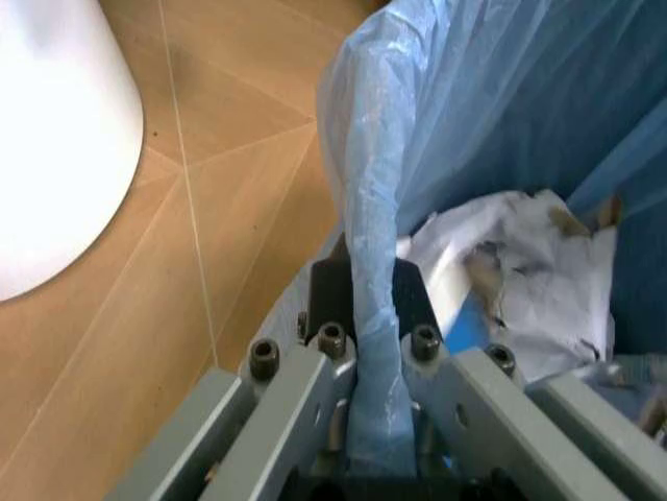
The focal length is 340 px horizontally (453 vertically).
1. Pixel (x=24, y=164) or pixel (x=184, y=321): which one is nearer the camera? Answer in a sentence.
Between pixel (x=24, y=164) and pixel (x=184, y=321), the one closer to the camera is pixel (x=24, y=164).
2. Estimate depth: pixel (x=125, y=205). Round it. Answer in a sentence.
The distance from the camera to pixel (x=125, y=205) is 0.46 metres.
3. In this photo, does pixel (x=195, y=221) lie less than 0.9 metres from the point the shot was taken from?
Yes
4. please estimate depth for pixel (x=103, y=319)
Round it. Answer in a sentence.
The camera is separated from pixel (x=103, y=319) by 0.41 metres.
5. please estimate depth for pixel (x=193, y=283)
Round it. Answer in a sentence.
From where the picture was taken, pixel (x=193, y=283) is about 0.43 metres away.
6. Compute the depth of pixel (x=290, y=201) in camera coordinates. Round it. Answer in a sentence.
The distance between the lens and pixel (x=290, y=201) is 0.47 metres.
